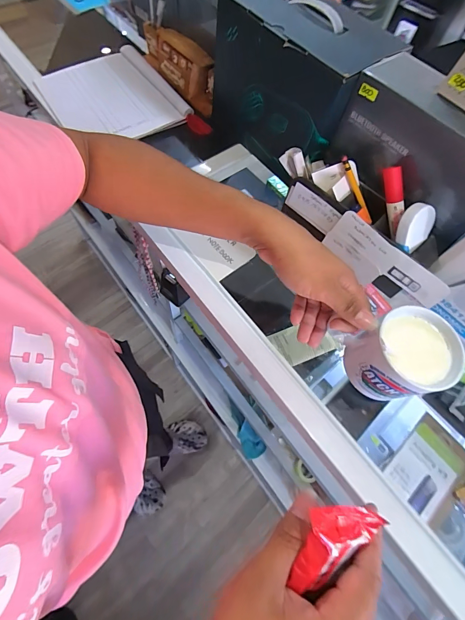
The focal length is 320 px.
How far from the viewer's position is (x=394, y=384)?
337mm

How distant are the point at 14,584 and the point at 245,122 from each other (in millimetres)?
567

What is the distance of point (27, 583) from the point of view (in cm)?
22.2

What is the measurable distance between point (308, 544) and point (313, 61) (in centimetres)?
46.4

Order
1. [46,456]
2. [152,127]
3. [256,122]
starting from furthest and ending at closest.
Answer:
[152,127] > [256,122] > [46,456]

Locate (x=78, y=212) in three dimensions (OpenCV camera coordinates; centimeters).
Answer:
(-64.6, -42.3, 128.9)

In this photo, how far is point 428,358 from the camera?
1.096 feet

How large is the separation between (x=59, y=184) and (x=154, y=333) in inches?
48.28

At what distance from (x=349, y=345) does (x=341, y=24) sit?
40.2 cm

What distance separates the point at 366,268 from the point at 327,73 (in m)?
0.245

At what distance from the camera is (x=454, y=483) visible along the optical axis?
616 mm

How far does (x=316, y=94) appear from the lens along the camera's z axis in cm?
37.0

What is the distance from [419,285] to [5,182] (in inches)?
17.21

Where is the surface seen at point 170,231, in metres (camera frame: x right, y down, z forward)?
(-0.094, -0.125, 0.473)

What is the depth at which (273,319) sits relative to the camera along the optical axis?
2.309ft

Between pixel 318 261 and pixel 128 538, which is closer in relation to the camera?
pixel 318 261

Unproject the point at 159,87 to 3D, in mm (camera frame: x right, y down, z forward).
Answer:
(-141, -431, 553)

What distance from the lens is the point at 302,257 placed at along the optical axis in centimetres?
31.0

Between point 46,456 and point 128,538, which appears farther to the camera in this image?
point 128,538

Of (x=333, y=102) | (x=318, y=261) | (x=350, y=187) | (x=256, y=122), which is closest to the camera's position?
(x=318, y=261)

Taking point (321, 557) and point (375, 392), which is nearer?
point (321, 557)

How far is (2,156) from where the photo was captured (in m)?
0.226

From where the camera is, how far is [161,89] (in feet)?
1.807
